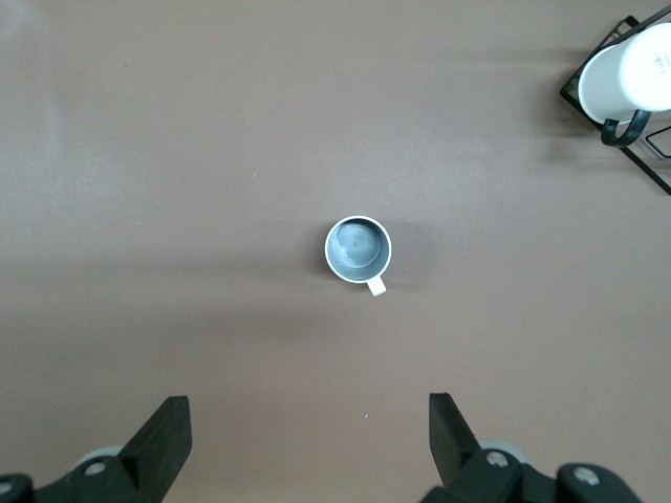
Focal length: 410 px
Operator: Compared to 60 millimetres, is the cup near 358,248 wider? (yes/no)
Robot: Yes.
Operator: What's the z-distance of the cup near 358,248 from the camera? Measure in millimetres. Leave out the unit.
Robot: 590
